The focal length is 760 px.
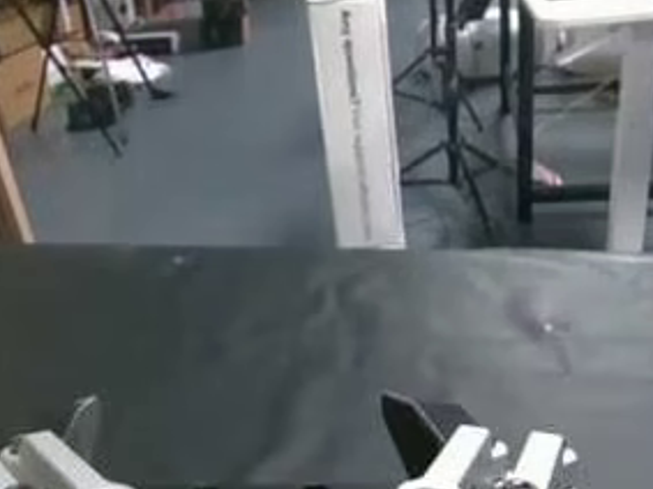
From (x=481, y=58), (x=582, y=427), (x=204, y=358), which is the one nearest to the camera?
(x=582, y=427)

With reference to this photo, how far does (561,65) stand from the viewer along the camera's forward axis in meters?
3.390

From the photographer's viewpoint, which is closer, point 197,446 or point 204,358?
point 197,446

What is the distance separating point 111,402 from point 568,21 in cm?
100.5

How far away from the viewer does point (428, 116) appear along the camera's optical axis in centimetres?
349.2

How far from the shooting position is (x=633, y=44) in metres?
1.338

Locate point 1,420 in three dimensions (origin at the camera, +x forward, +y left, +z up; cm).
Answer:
(45.2, 20.5, -11.1)

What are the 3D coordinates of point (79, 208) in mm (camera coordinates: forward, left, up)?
(2906, 986, 142)

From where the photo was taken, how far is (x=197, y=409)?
451 mm

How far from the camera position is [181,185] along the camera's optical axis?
301.7 centimetres

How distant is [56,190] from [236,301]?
2.793 meters

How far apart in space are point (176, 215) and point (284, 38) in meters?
2.732

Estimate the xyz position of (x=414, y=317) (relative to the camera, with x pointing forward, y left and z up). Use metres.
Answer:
(0.523, -0.055, -0.048)

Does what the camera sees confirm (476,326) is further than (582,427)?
Yes

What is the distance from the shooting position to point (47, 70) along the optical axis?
4115 mm

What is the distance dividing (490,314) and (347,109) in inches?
29.20

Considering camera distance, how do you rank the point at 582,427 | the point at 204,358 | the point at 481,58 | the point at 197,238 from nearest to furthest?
the point at 582,427 → the point at 204,358 → the point at 197,238 → the point at 481,58

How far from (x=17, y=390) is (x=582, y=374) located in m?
0.348

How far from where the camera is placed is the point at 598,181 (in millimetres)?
2610

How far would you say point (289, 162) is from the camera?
122.09 inches

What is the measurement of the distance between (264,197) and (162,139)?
0.956m

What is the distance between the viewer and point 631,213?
1482 mm

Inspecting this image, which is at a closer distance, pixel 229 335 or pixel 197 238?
pixel 229 335
